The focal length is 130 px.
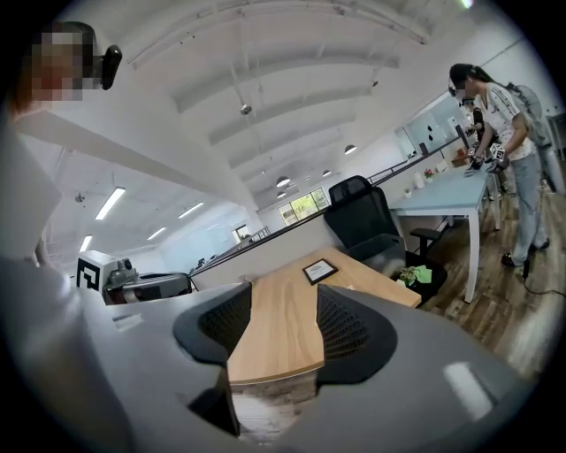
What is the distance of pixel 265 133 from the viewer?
12.211 ft

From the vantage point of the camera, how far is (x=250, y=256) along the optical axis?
1.045 metres

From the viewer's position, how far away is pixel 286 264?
1037mm

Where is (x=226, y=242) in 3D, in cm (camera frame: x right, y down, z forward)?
(-245.4, 88.0, 562.6)

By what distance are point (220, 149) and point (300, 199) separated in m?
4.741

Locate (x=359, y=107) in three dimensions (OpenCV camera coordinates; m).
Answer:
(3.040, -4.553, 3.836)

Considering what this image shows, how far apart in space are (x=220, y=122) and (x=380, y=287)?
382.7 centimetres

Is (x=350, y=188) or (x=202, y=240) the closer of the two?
(x=350, y=188)

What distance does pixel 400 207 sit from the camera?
904 mm

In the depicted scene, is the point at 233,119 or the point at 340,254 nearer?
the point at 340,254

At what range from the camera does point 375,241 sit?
0.878 m

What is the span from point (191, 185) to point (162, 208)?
415.3 cm

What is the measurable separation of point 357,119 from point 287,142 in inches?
128.66

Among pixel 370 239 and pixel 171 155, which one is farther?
pixel 171 155

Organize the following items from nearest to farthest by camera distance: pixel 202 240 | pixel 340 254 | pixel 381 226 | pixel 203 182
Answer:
pixel 340 254 < pixel 381 226 < pixel 203 182 < pixel 202 240

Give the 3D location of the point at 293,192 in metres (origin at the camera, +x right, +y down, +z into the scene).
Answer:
(0.595, -1.678, 7.197)

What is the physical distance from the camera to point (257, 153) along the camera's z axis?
463.3 cm

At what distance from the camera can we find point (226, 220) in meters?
5.865

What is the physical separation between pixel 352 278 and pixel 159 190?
529.9cm

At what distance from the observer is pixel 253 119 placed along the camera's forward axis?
2.984 m

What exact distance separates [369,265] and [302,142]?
220.44 inches

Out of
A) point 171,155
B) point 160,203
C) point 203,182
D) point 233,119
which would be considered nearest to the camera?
point 171,155

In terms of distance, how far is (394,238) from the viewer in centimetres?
77.0
